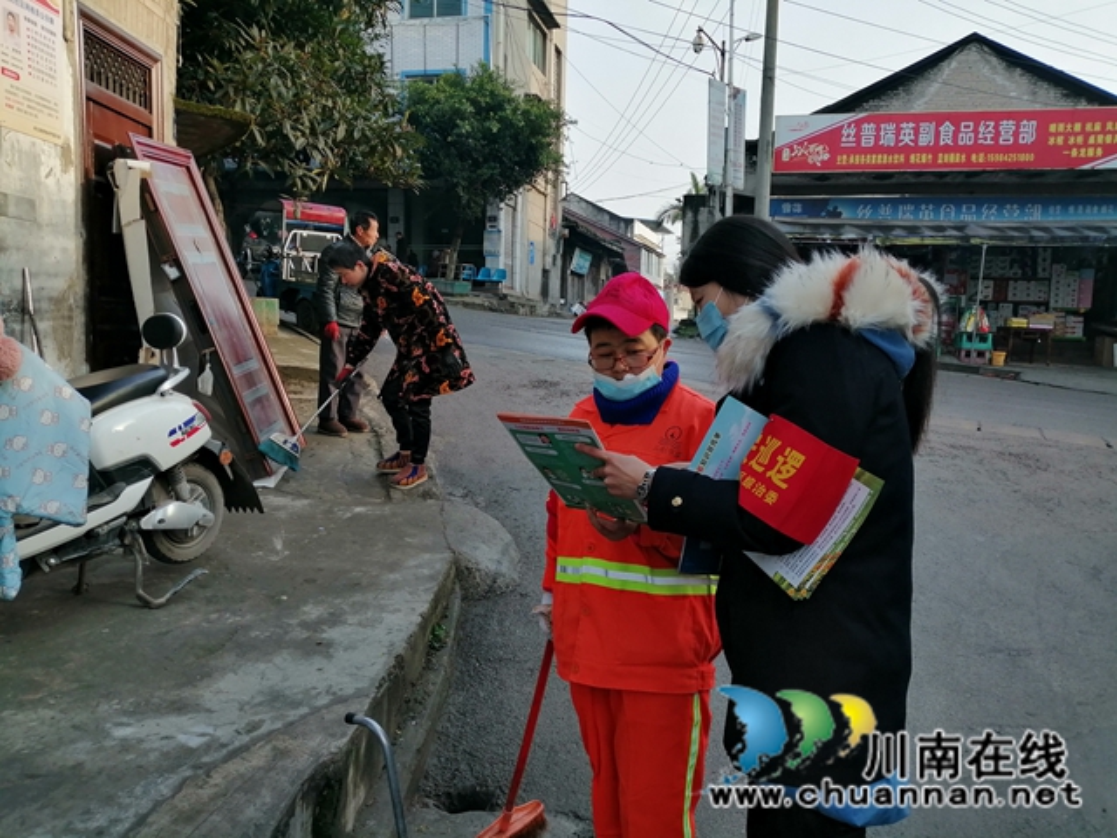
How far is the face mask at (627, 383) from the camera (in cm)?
173.0
